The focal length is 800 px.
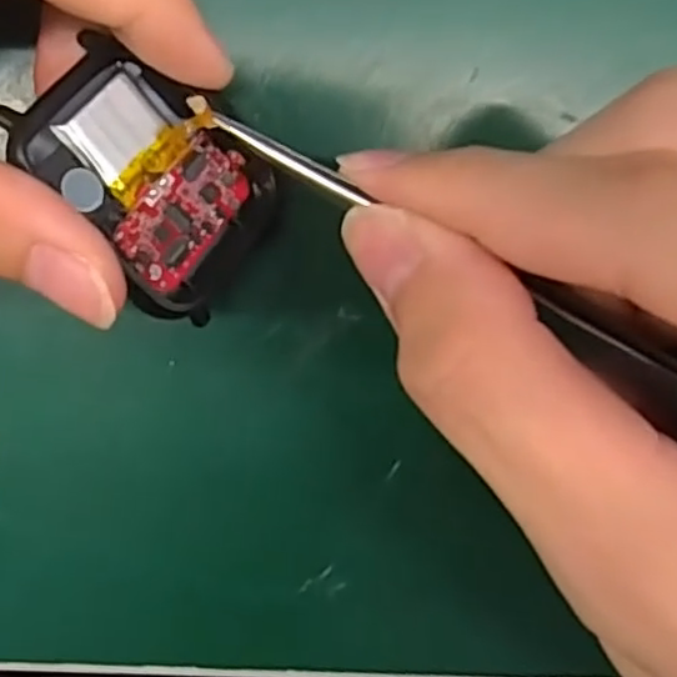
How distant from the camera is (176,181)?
138mm

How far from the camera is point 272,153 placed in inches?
5.47

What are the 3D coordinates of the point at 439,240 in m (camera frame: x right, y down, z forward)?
(0.014, -0.015, 0.127)

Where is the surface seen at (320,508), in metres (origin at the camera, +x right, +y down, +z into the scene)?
(-0.005, 0.035, 0.172)

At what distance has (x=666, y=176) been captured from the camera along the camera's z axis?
0.110 m

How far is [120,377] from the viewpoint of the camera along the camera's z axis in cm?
15.9

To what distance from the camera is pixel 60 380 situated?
6.21 inches

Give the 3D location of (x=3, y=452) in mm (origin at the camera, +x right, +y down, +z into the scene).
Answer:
(-69, 24, 158)

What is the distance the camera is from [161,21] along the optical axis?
11.9cm

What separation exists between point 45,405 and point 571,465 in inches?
3.88

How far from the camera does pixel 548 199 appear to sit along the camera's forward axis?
0.115 meters

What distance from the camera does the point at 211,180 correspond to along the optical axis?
0.142 metres

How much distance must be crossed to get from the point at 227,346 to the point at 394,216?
49 millimetres

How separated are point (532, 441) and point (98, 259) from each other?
6.7 centimetres

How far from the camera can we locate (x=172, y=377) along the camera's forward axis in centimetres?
16.0

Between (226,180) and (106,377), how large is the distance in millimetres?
48
